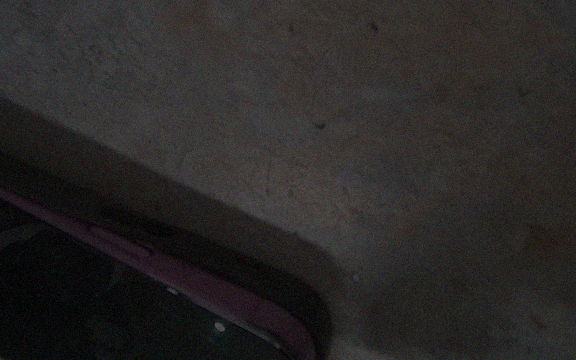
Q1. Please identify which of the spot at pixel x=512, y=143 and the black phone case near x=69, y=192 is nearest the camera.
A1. Pretty sure it's the spot at pixel x=512, y=143.

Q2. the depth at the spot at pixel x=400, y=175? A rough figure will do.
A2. It's about 9 centimetres away.

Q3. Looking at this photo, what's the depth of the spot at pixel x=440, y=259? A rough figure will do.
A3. 9 centimetres or so.

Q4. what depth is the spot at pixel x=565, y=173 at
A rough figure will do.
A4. It's 7 centimetres away.

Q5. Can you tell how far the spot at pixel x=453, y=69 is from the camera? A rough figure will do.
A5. The camera is 7 centimetres from the spot at pixel x=453, y=69.

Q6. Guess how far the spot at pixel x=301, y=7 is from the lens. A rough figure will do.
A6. The camera is 8 centimetres from the spot at pixel x=301, y=7.

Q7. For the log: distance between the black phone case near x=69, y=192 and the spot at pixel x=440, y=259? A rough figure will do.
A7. I get 9 centimetres.

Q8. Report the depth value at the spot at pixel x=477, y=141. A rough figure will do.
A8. Somewhere near 8 centimetres.

